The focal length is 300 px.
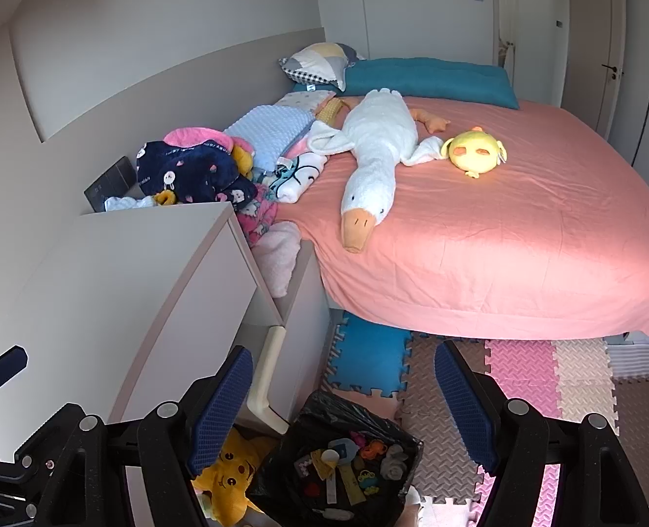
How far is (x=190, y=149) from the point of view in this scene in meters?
0.656

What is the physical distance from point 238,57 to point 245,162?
79.4cm

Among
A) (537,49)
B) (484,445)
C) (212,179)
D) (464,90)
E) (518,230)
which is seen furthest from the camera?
(537,49)

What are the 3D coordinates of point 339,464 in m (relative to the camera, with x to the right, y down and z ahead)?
(0.034, 0.579, 0.729)

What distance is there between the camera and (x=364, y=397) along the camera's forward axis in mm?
919

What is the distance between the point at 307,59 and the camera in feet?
4.941

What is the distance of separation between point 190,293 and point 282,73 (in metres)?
1.681

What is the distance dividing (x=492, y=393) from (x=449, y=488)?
0.870 m

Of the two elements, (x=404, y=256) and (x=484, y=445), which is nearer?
(x=484, y=445)

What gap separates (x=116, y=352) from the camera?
26.8 cm

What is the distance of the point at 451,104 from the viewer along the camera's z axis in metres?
1.408

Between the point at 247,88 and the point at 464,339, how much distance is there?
1.445 meters

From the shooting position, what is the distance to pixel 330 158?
1.052 metres

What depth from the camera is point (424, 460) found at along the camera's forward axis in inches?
28.05

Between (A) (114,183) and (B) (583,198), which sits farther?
(B) (583,198)

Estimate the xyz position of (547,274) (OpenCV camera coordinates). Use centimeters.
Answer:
(62.6, 2.7, 67.8)

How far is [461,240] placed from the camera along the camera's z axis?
72.6cm

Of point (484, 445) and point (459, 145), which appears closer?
point (484, 445)

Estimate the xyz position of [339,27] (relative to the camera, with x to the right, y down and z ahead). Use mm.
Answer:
(97, -2144, 2105)

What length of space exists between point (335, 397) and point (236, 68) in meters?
1.363

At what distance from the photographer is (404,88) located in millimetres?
1502

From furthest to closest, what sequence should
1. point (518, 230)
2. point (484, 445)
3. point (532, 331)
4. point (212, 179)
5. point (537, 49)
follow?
point (537, 49) > point (532, 331) > point (518, 230) > point (212, 179) > point (484, 445)

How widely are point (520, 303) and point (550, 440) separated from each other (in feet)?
2.905
